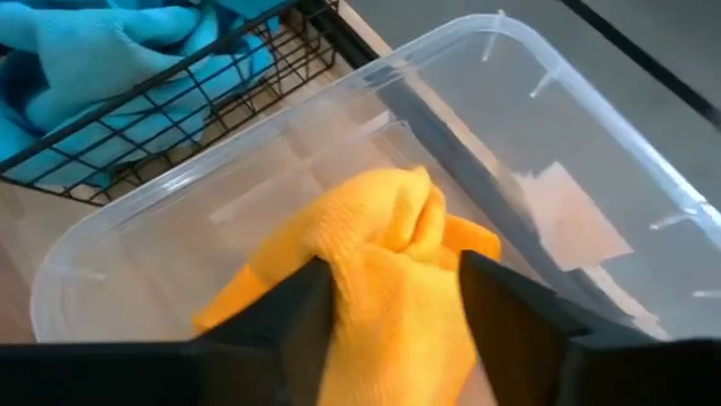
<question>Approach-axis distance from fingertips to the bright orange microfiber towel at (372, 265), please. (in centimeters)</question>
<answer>around 0.6 cm</answer>
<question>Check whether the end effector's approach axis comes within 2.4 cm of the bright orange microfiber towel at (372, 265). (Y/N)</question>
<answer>Y</answer>
